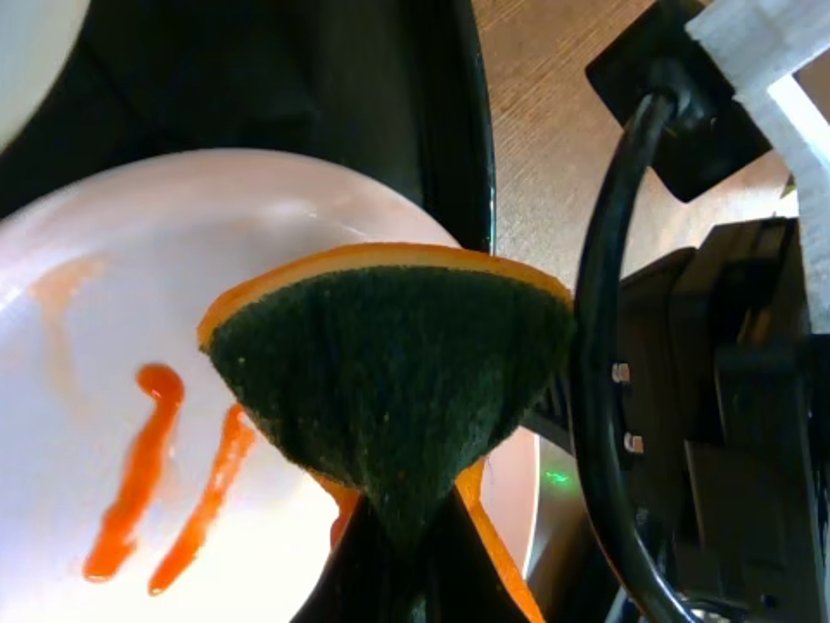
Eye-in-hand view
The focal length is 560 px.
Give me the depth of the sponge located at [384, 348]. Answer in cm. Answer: ~7.5 cm
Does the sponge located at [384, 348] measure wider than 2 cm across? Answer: yes
